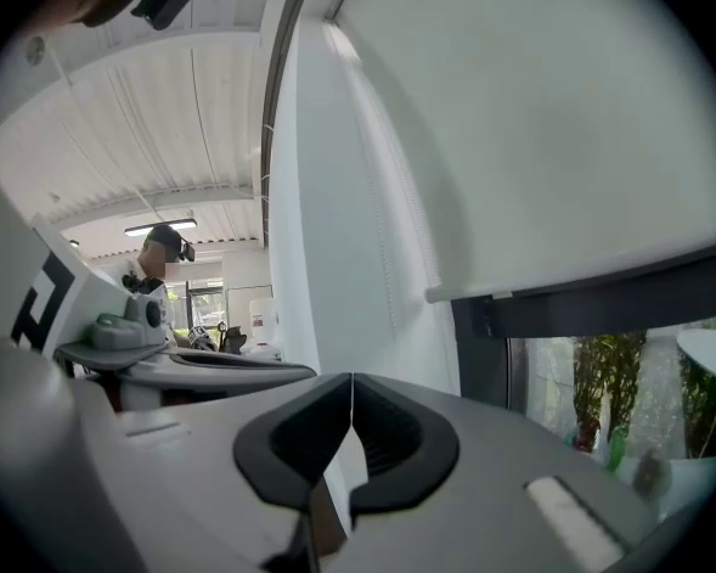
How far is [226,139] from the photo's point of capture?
1.261 meters

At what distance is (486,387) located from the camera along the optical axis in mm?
268

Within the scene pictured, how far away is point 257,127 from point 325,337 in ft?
6.297

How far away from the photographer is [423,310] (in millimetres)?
258

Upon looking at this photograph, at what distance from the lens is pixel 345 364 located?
199 millimetres

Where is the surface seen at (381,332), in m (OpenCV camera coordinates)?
(0.029, 0.058, 0.224)

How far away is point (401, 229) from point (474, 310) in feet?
0.584

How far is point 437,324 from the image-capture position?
10.53 inches

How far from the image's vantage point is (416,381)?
0.775ft

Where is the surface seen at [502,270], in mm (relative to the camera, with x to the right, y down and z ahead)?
(162, -18, 177)

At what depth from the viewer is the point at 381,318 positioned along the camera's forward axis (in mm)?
227

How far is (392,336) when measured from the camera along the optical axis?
0.230m

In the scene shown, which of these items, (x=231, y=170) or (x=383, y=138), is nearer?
(x=383, y=138)

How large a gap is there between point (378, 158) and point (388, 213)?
0.362 feet

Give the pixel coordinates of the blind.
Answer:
(542, 124)

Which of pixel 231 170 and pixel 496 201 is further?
pixel 231 170

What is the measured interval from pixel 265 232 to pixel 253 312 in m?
2.359

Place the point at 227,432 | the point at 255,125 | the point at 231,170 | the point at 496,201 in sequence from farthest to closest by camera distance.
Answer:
the point at 231,170 > the point at 255,125 > the point at 496,201 > the point at 227,432
